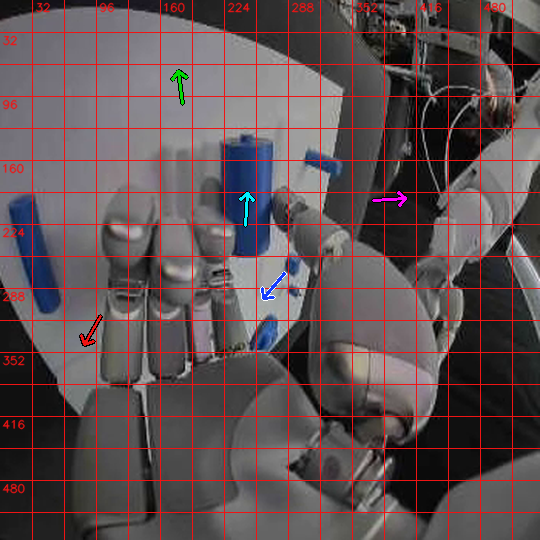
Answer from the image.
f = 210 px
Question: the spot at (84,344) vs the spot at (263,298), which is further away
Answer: the spot at (263,298)

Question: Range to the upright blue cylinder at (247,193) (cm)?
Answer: 11.9 centimeters

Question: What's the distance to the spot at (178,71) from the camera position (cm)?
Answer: 9.0 centimeters

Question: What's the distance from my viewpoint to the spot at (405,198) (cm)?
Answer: 247.8 centimeters

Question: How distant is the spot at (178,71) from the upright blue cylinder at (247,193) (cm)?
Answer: 7.5 centimeters

